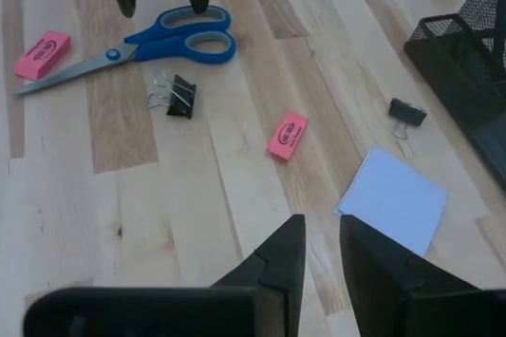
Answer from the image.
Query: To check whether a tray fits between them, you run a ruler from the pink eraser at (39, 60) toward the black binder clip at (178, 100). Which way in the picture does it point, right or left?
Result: right
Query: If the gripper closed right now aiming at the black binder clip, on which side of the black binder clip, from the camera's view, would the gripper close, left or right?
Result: right
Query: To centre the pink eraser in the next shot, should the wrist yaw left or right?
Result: left
